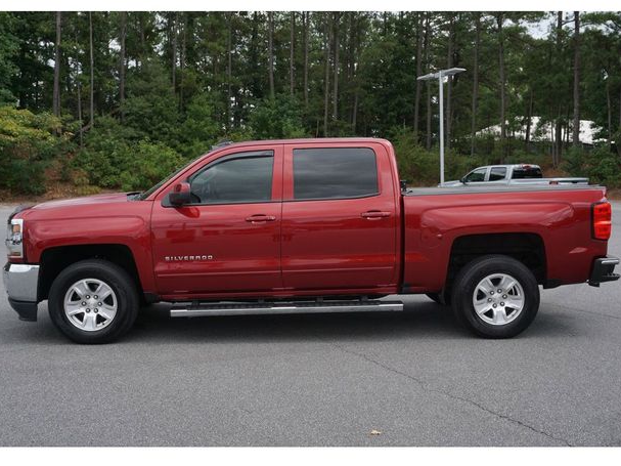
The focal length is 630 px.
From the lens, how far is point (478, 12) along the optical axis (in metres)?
48.9

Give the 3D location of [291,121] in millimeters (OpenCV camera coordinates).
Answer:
(-1296, -7428, 42171)

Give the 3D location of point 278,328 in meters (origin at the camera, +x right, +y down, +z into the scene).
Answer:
(-0.34, 1.03, 6.86)

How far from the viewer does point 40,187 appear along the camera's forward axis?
109 ft

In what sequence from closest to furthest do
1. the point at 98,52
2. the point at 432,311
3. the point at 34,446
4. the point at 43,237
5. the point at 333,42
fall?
the point at 34,446, the point at 43,237, the point at 432,311, the point at 98,52, the point at 333,42

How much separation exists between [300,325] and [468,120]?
56531 mm

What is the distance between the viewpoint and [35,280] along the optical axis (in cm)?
607

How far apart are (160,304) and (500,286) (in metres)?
4.25

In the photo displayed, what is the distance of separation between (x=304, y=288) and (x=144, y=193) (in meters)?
1.91

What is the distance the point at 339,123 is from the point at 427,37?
12602mm

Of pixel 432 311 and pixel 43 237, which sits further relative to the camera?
pixel 432 311

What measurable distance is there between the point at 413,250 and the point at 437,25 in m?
53.1

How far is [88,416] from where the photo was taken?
167 inches

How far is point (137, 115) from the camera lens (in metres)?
43.9

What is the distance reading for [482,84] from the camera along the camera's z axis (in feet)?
185

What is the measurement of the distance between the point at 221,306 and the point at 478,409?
2.75 metres

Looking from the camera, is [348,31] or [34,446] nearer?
[34,446]

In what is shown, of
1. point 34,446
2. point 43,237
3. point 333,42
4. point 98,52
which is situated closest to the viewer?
point 34,446

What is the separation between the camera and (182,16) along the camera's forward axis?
54.4 meters

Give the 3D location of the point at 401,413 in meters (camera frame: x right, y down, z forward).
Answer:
(0.61, 1.21, 4.28)

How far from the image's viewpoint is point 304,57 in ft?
186

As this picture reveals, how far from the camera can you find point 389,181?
6.24m

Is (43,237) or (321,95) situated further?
(321,95)
